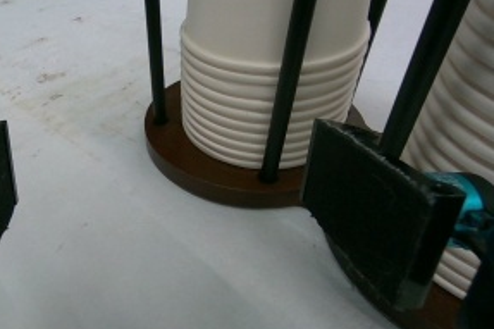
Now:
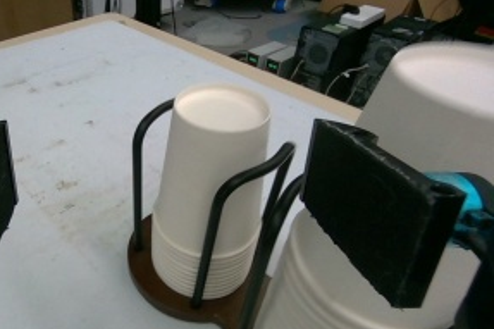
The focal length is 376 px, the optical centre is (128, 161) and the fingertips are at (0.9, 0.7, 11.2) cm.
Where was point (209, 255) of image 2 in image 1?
[297, 64]
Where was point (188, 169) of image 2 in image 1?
out of view
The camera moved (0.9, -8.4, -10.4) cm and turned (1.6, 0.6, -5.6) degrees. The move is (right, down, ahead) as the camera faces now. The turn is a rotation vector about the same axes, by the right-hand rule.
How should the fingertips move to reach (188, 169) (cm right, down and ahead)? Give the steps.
Match in image 1: out of view, so can't triangulate
Estimated depth ≈ 20.9 cm
Right of the camera = (x − centre x) × depth ÷ focal length = (188 − 128) × 20.9 ÷ 376 = 3.3 cm
Down from the camera = (y − centre y) × depth ÷ focal length = (169 − 161) × 20.9 ÷ 376 = 0.4 cm
From the fingertips = (right, down, depth) − fingertips = (3.3, 0.4, 20.9) − (0.9, 0.7, 11.2) = (2.4, -0.3, 9.7) cm
Is that point where the fingertips would close? no
